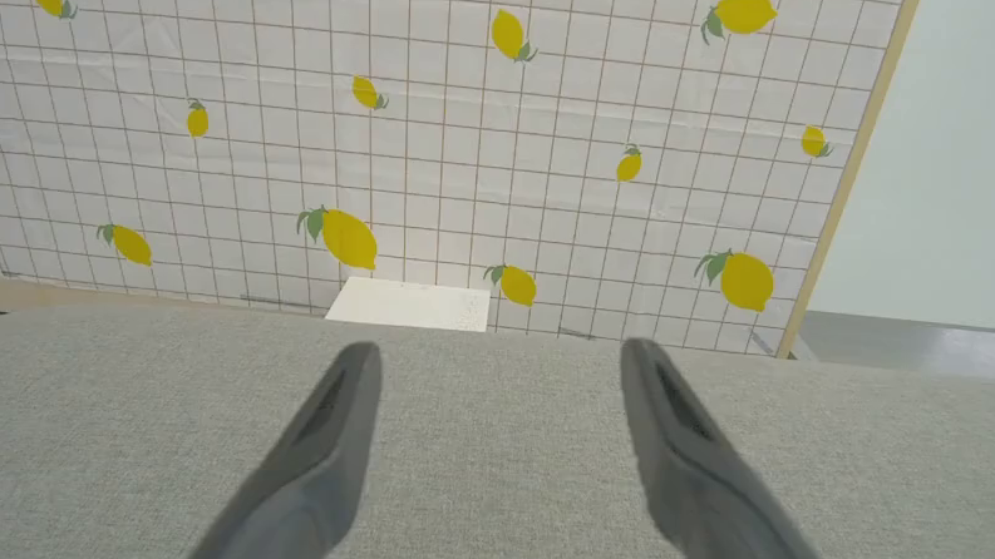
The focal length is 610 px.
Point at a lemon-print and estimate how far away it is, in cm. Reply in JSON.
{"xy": [744, 11], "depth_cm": 73.9}
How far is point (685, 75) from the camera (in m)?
0.777
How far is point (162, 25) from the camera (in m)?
0.787
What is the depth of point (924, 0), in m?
0.844
